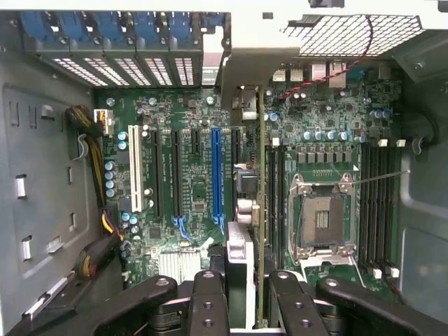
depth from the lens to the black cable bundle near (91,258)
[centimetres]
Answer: It's 21.8 cm away.
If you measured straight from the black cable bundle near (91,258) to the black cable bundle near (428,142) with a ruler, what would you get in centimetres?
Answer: I get 32.9 cm.
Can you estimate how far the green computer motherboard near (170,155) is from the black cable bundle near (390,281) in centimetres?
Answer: It's about 28.0 cm.
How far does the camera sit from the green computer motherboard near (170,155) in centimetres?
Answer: It's 28.5 cm away.
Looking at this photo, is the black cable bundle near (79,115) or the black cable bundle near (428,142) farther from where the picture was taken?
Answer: It would be the black cable bundle near (428,142).
